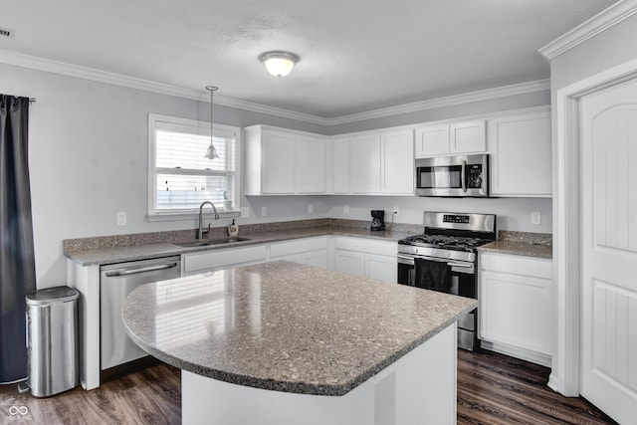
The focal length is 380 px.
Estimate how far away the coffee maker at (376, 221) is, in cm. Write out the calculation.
Endpoints: (377, 209), (377, 231)
Actual size ≈ 26.6 cm
Size in the image = 231 − 209 = 22 px
Distance from the camera = focal length × actual size / size in the image = 380 × 26.6 / 22 = 459.5 cm
